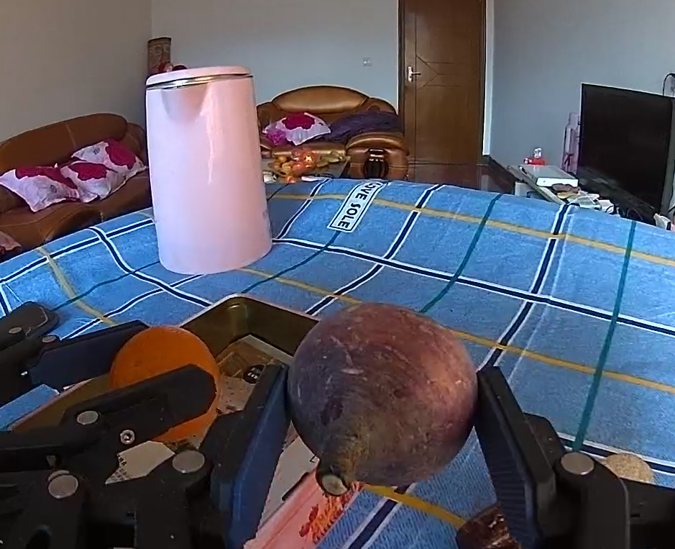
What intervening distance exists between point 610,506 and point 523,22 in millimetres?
3769

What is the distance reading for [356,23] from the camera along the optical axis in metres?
3.776

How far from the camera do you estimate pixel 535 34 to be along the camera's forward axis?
2.685 metres

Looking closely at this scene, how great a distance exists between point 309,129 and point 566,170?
205.7cm

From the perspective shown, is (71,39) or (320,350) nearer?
(320,350)

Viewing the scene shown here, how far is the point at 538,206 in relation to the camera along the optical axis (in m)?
0.430

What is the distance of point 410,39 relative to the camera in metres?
3.852

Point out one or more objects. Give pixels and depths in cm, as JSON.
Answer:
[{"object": "tray", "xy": [259, 306], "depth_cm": 31.5}, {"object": "round dark purple-brown fruit", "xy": [382, 404], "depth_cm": 9.4}, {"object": "orange", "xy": [162, 360], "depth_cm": 15.2}]

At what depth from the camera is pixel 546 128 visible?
2.709 meters

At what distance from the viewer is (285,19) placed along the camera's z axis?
3.763 meters

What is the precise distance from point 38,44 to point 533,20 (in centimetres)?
373.3

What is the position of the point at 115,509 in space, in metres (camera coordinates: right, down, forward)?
(-0.043, 0.045, 0.068)

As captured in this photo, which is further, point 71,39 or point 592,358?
point 71,39

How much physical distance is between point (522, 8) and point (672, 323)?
3.590m

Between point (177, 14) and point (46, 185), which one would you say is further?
point (177, 14)

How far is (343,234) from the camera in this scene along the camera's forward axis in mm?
505

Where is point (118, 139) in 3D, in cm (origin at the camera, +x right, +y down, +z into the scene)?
(-174.7, -103.2, 306.4)

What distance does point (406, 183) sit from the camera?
20.73 inches
